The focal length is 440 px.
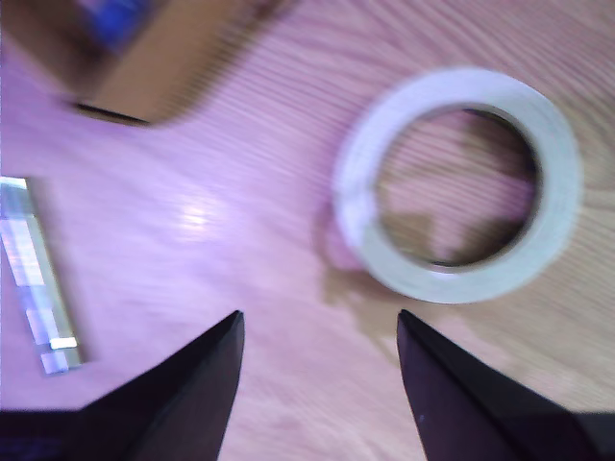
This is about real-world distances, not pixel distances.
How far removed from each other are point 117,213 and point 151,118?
56mm

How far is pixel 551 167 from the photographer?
21.3 centimetres

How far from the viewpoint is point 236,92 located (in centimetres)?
23.2

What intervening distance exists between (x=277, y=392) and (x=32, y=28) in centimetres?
21.9

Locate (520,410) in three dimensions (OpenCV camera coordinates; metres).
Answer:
(0.036, 0.032, 0.077)

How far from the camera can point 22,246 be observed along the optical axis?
0.235 metres

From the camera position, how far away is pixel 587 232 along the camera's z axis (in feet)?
0.735

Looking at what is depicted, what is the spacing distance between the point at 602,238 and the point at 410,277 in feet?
0.322

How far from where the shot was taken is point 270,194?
0.235 meters

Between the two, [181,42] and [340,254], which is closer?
[181,42]

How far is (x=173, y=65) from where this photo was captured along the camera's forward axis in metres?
0.203

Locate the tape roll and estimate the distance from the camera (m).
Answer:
(356, 202), 0.227 m

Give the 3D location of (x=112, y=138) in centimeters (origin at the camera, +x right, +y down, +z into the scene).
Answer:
(-10.9, -5.0, 23.9)

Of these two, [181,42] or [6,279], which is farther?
[6,279]

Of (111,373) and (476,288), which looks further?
(111,373)

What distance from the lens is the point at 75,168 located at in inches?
9.52

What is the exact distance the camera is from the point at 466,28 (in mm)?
221

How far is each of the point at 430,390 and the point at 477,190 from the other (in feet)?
0.483
